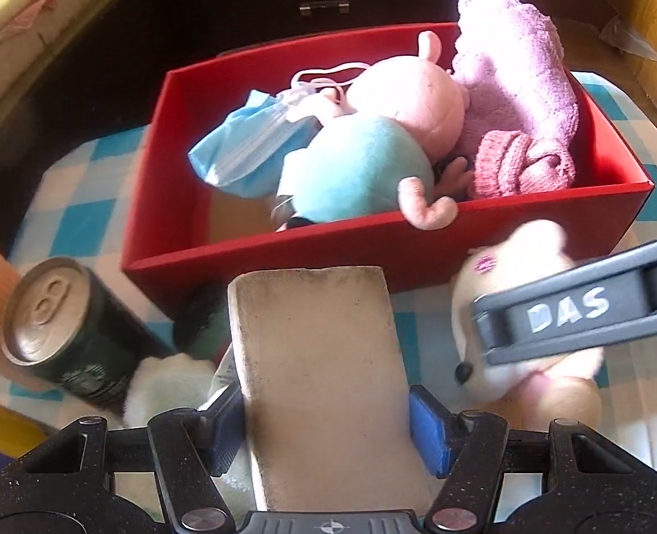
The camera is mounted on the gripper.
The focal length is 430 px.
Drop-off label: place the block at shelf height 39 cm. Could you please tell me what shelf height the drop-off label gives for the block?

The label gives a shelf height of 39 cm.

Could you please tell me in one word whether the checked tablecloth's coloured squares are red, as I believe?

Blue

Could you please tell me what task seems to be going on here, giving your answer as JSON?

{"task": "using a gripper to handle a pale rectangular block on a table with soft toys and other items around it"}

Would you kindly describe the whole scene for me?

A black gripper with blue pads is positioned around a pale rectangular block above a table with a blue and white checked cloth. Behind it, an open red box holds a soft toy, a blue face mask and a fluffy purple item. A dark can stands on the left, and a cream-coloured plush toy is on the right.

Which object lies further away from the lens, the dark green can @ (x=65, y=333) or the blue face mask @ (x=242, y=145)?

the blue face mask

